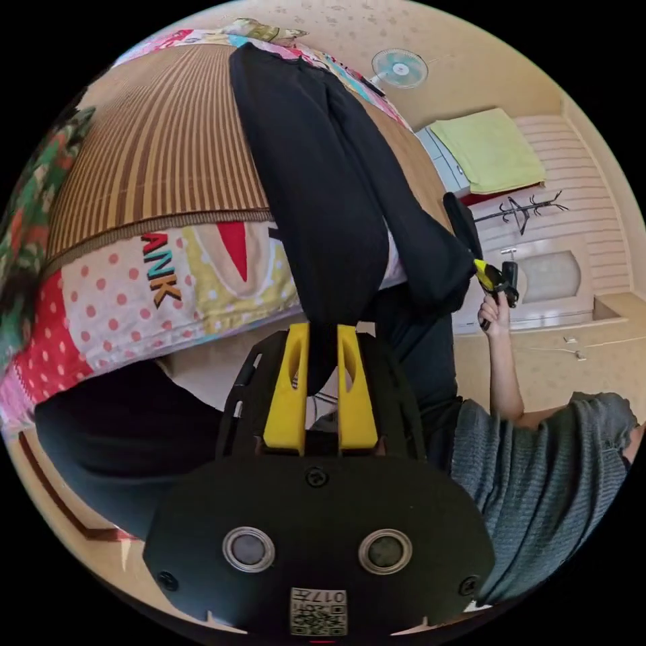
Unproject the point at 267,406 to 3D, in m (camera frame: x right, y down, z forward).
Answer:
(-0.024, 0.030, 0.072)

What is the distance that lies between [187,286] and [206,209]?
2.34 inches

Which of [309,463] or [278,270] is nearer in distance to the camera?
[309,463]

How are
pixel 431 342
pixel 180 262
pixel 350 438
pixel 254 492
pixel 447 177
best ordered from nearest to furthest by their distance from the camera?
pixel 254 492 < pixel 350 438 < pixel 180 262 < pixel 431 342 < pixel 447 177

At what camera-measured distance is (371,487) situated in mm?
43

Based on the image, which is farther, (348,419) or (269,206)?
(269,206)

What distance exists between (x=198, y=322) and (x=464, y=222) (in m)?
0.90

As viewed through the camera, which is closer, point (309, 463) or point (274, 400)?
point (309, 463)

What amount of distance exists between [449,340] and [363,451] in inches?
15.85

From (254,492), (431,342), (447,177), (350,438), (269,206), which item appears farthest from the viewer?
(447,177)

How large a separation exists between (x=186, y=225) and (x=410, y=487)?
180mm

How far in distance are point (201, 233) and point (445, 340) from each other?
0.44m

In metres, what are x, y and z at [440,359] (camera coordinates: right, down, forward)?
(0.231, 0.057, 0.347)

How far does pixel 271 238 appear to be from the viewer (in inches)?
5.77

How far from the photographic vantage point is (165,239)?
0.299 feet

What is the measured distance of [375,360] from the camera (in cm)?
9.5

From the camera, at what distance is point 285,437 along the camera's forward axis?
0.06 meters

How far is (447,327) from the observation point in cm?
37.6

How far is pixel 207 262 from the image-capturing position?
0.379ft

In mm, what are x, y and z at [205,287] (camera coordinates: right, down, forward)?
(-87, -31, 119)

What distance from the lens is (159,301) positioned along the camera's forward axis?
0.321 feet

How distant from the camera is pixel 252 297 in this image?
0.487ft

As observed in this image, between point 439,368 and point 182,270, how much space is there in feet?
1.37
